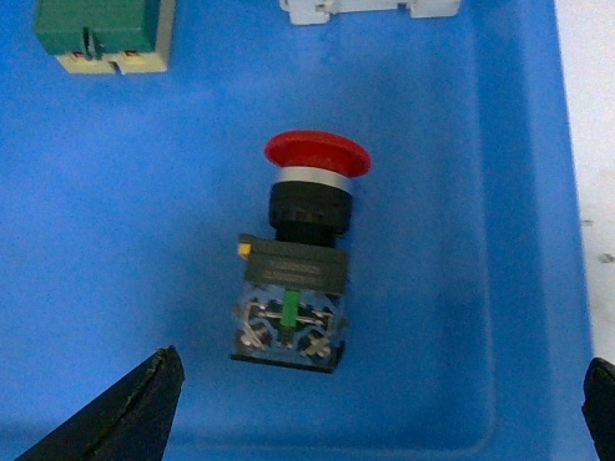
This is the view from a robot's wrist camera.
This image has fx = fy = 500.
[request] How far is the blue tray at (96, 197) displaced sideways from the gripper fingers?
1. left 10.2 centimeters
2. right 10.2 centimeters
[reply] 1
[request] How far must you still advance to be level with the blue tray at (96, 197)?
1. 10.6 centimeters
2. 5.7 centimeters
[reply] 1
